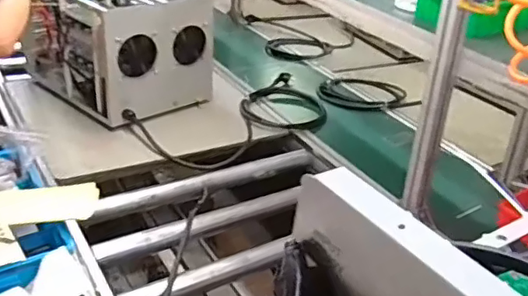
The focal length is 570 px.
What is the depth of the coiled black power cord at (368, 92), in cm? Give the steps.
Endpoints: (317, 91), (420, 102)
Real span ≈ 33.6 cm
Apparent span = sqrt((420 - 317)^2 + (102 - 91)^2) = 104 px
Depth = focal length * real span / apparent span = 570 * 33.6 / 104 = 184.2 cm
